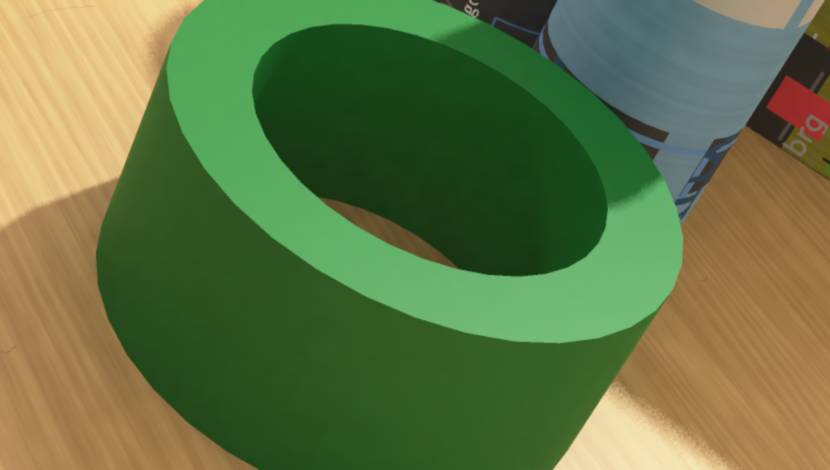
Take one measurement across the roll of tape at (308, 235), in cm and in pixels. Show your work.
Actual span ≈ 11.7 cm
Endpoints: (100, 235), (681, 235)
Span in pixels = 681 - 100 = 581 px
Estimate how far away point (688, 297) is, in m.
0.433
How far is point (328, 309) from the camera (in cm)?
30.8
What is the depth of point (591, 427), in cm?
38.0
